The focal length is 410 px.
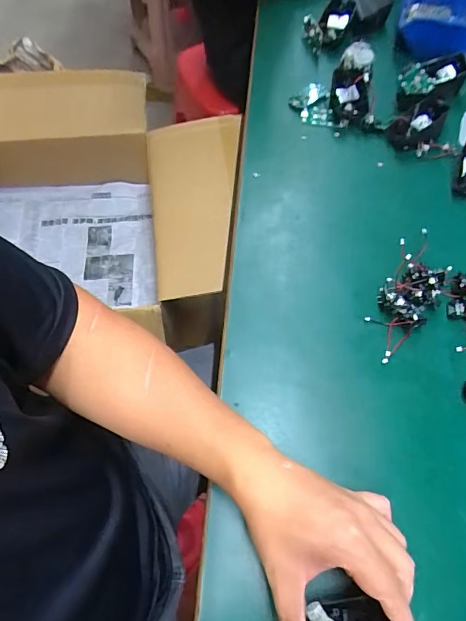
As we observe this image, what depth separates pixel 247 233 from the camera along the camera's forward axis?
49.7 centimetres

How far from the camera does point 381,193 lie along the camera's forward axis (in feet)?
1.662

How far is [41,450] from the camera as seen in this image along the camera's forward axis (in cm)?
28.8

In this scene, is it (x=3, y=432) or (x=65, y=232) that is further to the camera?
(x=65, y=232)

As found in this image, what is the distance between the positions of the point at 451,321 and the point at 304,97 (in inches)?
13.84

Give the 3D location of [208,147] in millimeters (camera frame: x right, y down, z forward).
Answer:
(-42, -282, 723)

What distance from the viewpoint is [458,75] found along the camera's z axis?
0.554 meters

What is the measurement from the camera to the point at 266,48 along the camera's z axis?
68.3cm

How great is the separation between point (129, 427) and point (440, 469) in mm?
283

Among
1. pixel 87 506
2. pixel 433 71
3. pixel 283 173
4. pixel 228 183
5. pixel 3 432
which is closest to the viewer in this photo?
pixel 3 432

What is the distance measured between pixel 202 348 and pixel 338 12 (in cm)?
52.3

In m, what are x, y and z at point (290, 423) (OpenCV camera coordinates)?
(0.056, 0.110, 0.391)

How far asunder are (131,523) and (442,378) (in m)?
0.346

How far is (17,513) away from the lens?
242 mm

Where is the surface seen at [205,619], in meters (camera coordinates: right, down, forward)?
(-0.023, 0.257, 0.327)

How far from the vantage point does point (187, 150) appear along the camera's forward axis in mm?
732

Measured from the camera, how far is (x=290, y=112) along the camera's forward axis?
57.1cm

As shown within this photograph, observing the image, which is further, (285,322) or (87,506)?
(285,322)

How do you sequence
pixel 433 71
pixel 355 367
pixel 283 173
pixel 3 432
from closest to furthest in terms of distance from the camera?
pixel 3 432
pixel 355 367
pixel 283 173
pixel 433 71

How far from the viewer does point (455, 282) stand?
0.433 meters

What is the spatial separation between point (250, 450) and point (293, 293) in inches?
7.55

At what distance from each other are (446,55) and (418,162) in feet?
0.534
